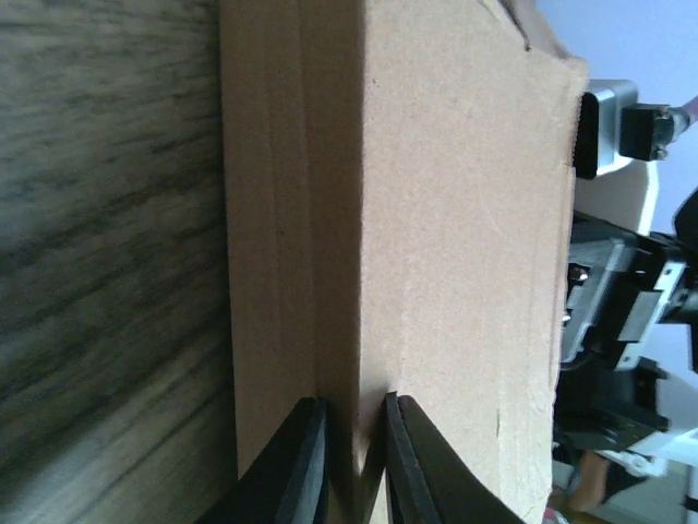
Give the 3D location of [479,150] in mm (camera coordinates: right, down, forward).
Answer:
(32, -29, 108)

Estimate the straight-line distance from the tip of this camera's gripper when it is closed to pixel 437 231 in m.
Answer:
0.046

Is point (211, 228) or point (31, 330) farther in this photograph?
point (211, 228)

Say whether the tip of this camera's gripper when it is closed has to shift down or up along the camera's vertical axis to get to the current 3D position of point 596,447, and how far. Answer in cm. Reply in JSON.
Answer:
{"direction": "down", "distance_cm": 11.5}

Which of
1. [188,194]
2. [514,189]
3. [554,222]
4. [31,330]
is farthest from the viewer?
[554,222]

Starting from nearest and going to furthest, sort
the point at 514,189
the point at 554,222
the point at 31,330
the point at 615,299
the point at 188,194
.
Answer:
the point at 31,330 < the point at 188,194 < the point at 514,189 < the point at 554,222 < the point at 615,299

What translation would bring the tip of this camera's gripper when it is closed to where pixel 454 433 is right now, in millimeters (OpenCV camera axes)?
(26, 10, 18)

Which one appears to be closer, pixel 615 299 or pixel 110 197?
pixel 110 197

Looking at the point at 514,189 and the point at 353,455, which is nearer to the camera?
the point at 353,455

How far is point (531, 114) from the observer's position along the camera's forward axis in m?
0.135

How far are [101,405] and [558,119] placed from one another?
166 millimetres

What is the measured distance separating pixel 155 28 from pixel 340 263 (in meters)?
0.064

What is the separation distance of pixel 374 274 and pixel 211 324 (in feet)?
0.187

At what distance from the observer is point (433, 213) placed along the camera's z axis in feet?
0.307

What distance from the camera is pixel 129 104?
0.086m

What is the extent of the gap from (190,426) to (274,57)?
0.303 feet

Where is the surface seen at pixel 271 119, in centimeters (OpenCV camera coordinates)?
(-1.7, -2.9, 8.6)

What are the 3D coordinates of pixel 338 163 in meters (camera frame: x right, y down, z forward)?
(-0.003, -0.018, 0.075)

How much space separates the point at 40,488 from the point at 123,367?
2.5 cm

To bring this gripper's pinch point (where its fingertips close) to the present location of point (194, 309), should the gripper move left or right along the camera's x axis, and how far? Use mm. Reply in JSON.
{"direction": "left", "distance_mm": 41}

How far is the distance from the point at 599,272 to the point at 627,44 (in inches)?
18.86

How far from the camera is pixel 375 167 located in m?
0.077

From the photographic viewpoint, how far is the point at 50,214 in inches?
2.99

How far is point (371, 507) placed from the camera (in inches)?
3.33

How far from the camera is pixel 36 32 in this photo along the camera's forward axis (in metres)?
0.070

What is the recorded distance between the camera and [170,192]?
0.098 metres

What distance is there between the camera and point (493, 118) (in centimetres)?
11.4
